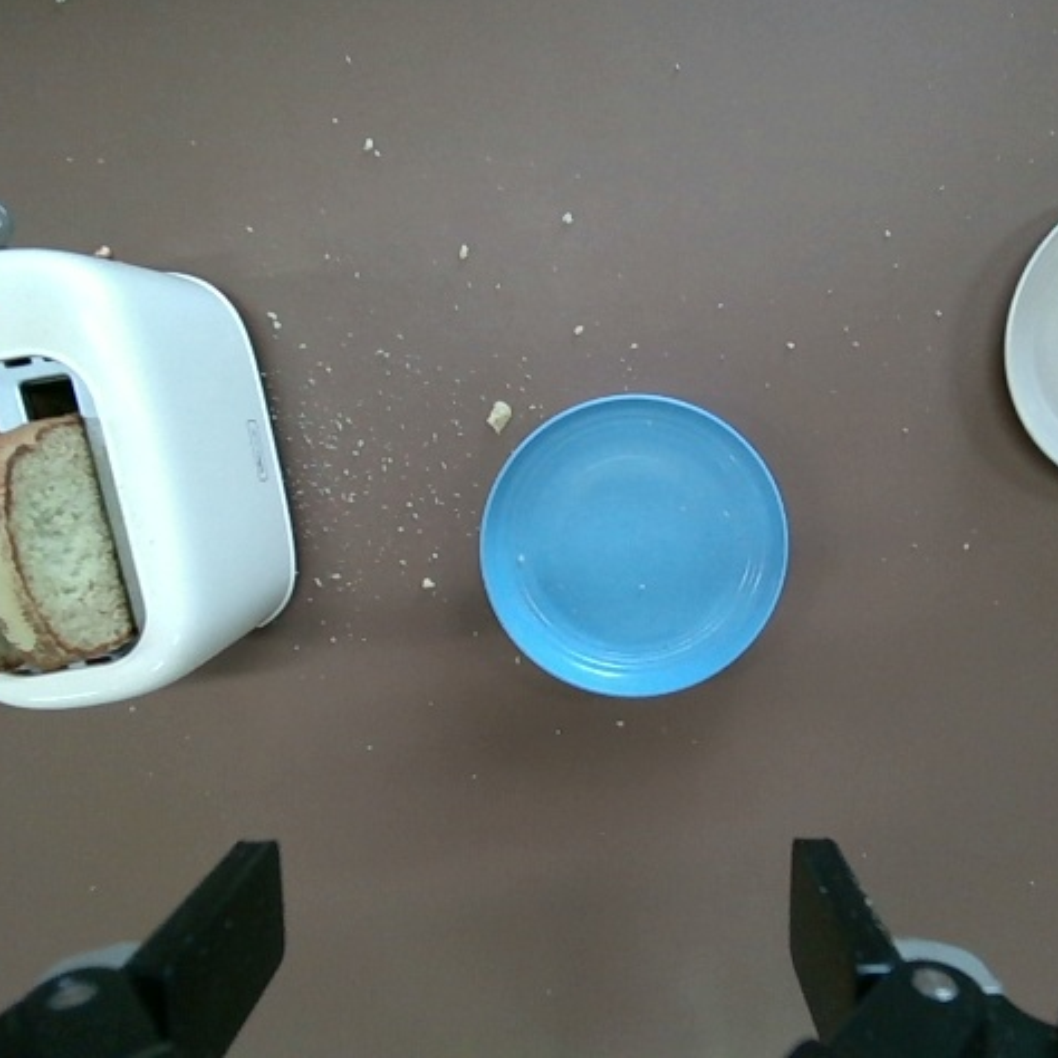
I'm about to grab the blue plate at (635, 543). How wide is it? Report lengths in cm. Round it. About 20 centimetres across.
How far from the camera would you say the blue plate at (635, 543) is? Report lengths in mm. 575 millimetres, roughly.
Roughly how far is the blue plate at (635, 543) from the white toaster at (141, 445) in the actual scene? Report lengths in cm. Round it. Around 30 centimetres, point to point.
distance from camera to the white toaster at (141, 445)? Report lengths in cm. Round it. About 41 centimetres from the camera.
